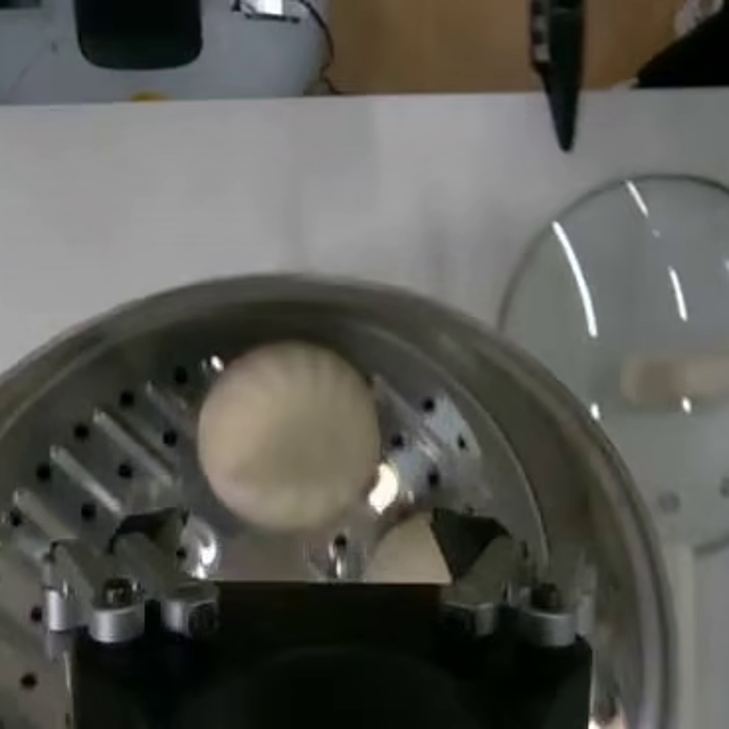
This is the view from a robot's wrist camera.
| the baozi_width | 7.3 centimeters |
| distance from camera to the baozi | 24.6 centimeters |
